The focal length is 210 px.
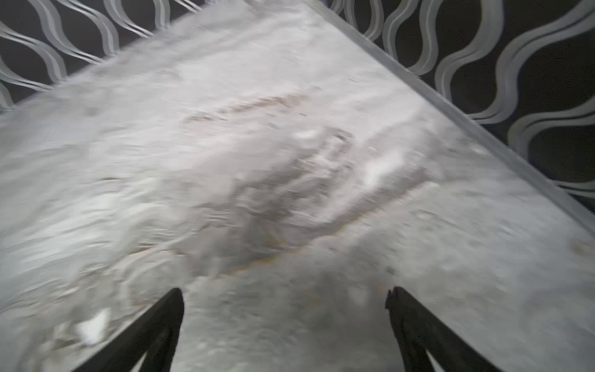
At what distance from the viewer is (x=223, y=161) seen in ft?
0.606

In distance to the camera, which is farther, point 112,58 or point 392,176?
point 112,58

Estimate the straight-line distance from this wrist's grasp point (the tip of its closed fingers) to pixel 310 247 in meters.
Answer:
0.051

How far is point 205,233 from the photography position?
15.9 cm

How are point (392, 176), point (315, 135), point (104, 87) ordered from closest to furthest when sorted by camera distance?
1. point (392, 176)
2. point (315, 135)
3. point (104, 87)

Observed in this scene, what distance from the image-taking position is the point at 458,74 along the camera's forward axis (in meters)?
0.180

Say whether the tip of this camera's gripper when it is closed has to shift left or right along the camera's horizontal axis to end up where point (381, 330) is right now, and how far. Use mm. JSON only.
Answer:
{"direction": "right", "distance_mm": 52}

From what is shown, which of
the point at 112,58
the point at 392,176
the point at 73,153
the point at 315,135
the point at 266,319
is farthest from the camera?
the point at 112,58

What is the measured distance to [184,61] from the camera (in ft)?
0.884

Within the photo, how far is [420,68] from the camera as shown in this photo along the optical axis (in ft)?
0.675

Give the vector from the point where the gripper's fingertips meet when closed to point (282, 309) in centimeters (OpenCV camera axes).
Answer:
(-0.5, 2.3, 3.5)

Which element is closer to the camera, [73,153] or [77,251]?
[77,251]

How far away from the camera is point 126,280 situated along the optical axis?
151mm

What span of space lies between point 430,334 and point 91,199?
0.869ft

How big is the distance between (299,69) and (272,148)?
3.84 inches

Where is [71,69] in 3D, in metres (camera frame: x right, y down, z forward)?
(-0.327, -0.158, 0.310)

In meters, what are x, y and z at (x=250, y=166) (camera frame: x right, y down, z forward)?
(-0.034, -0.013, 0.178)

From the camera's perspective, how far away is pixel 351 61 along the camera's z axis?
224mm

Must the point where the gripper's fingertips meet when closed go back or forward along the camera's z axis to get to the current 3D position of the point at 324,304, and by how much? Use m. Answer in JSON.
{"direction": "forward", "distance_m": 0.033}

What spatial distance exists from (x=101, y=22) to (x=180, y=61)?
0.190m

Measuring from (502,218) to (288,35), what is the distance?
0.269 metres

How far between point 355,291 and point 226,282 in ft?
0.278

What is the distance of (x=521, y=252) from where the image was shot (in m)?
0.124

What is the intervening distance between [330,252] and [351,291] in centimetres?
2.4

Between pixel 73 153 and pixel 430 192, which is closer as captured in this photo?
pixel 430 192

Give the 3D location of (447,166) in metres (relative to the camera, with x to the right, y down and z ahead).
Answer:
(0.117, -0.011, 0.154)

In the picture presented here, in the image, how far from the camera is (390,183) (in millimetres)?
154
